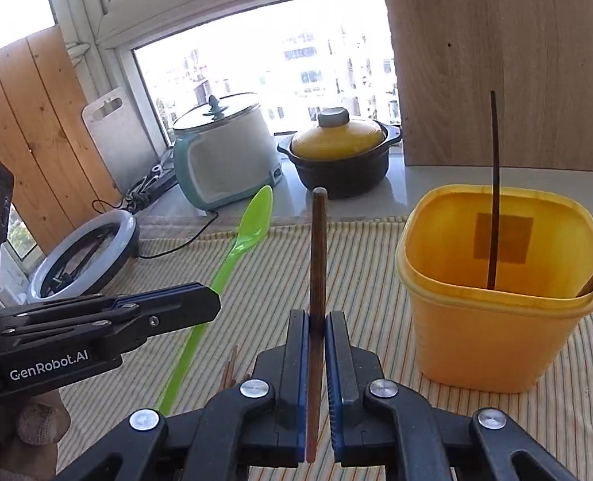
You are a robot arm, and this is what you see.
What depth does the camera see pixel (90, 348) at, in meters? 0.112
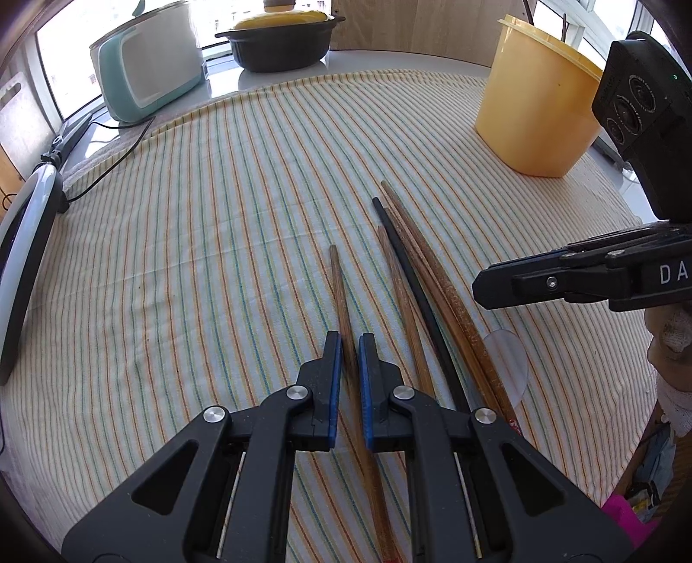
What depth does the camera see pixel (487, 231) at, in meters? 0.169
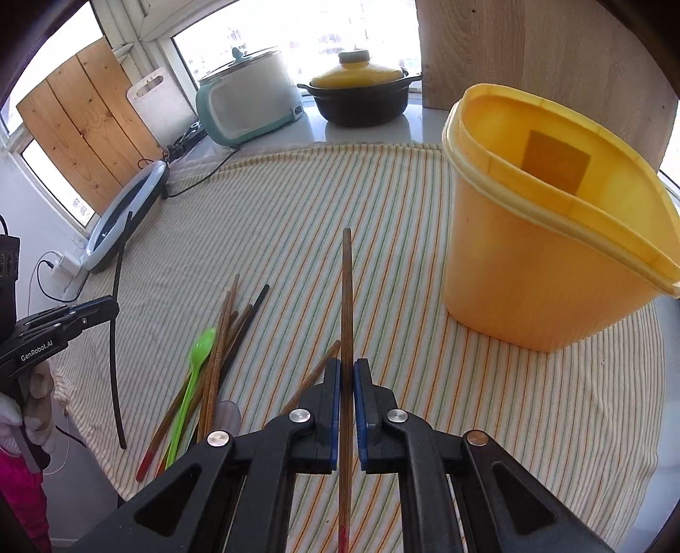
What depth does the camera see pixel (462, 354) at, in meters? 0.174
